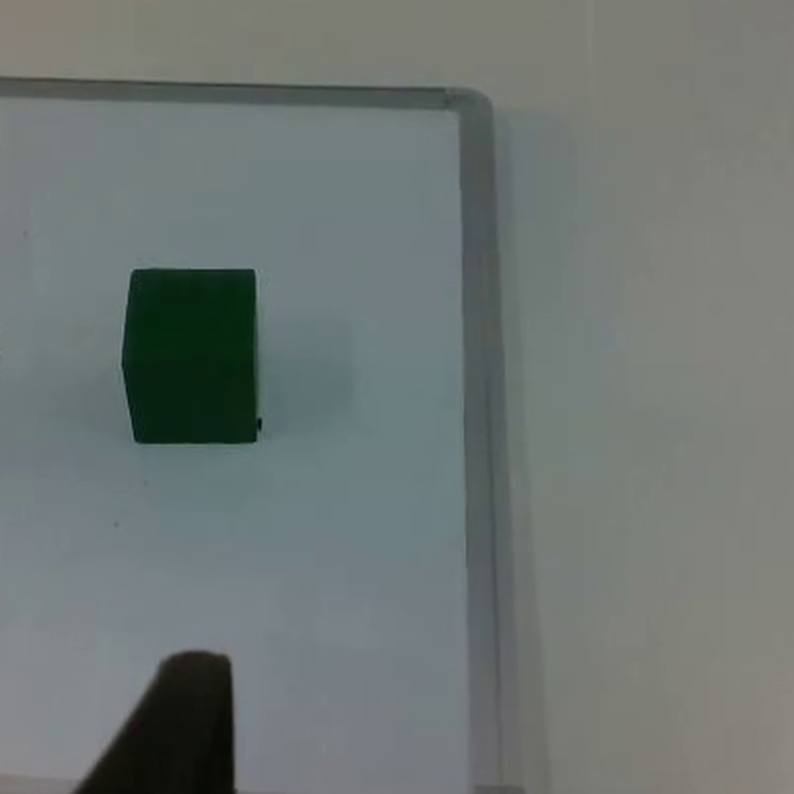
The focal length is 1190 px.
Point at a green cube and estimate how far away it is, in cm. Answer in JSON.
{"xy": [191, 325], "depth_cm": 43.8}
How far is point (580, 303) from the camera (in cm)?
51.6
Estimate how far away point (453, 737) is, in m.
0.389
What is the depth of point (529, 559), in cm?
43.6
